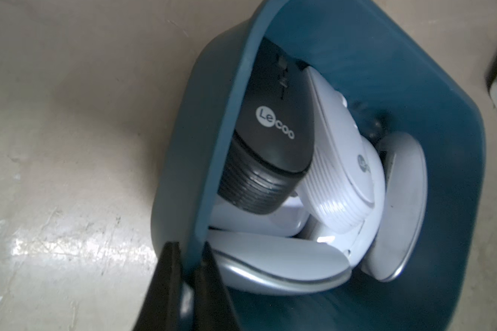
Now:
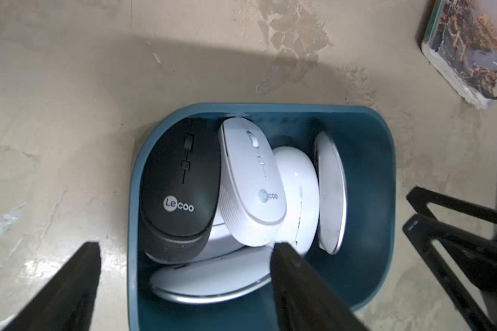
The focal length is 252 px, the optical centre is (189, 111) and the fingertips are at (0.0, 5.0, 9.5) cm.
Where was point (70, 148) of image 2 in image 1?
[70, 157]
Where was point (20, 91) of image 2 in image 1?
[14, 73]
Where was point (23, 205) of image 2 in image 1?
out of view
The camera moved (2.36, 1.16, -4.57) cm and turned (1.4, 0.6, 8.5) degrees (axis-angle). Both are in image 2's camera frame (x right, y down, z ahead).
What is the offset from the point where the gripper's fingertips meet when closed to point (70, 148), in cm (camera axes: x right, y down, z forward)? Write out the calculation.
In image 1: (70, 157)
Lens distortion: small
Corrected for the turn = (70, 157) rotated by (-1.4, -0.6, -8.5) degrees = (75, 181)
Shift in y = 181 - 148 = 33 px
Pixels from centre = 181 - 111 = 70 px
Depth = (focal length * move down - pixels from centre * move ahead) / shift = (252 * 1.16 - 70 * (-4.57)) / 33 = (292.32 - (-319.9)) / 33 = 612.22 / 33 = 18.6 cm
Right of the camera: about -8.6 cm
Down from the camera: about 2.5 cm
From the fingertips = (right, down, depth) - fingertips = (-8.6, 2.5, 18.6) - (0.0, 5.0, 9.5) = (-8.6, -2.5, 9.1) cm
Between the fingers? no
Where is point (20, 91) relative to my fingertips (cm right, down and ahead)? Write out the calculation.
In image 1: (14, 73)
Lens distortion: small
Corrected for the turn = (14, 73) rotated by (-1.4, -0.6, -8.5) degrees = (7, 106)
Shift in y = 106 - 91 = 15 px
Pixels from centre = 106 - 111 = -5 px
Depth = (focal length * move down - pixels from centre * move ahead) / shift = (252 * 1.16 - (-5) * (-4.57)) / 15 = (292.32 - 22.85) / 15 = 269.47 / 15 = 18.0 cm
Right of the camera = (x - centre x) * depth / focal length = (20 - 189) * 18.0 / 252 = -12.1 cm
Down from the camera = (y - centre y) * depth / focal length = (91 - 111) * 18.0 / 252 = -1.4 cm
From the fingertips = (right, down, depth) - fingertips = (-12.1, -1.4, 18.0) - (0.0, 5.0, 9.5) = (-12.1, -6.4, 8.5) cm
Between the fingers? no
